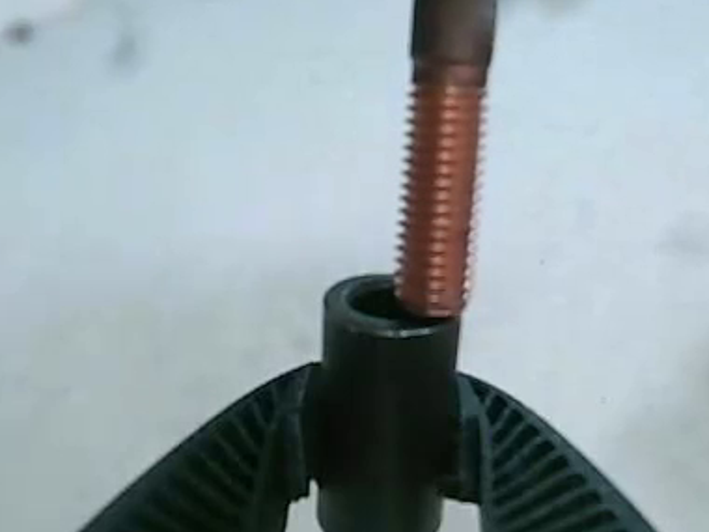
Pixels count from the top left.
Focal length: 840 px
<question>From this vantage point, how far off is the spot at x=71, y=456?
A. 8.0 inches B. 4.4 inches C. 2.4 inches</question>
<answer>A</answer>
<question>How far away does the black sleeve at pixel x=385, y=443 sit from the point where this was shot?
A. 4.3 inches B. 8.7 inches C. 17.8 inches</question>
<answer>A</answer>
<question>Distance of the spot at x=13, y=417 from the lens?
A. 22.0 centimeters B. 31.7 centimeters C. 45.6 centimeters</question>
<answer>A</answer>
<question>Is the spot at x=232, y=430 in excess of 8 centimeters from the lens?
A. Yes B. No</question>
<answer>A</answer>
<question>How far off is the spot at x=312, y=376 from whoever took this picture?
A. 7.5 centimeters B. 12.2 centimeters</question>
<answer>B</answer>
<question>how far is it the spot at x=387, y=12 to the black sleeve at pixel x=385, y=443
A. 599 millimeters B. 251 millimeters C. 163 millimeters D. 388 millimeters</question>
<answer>D</answer>
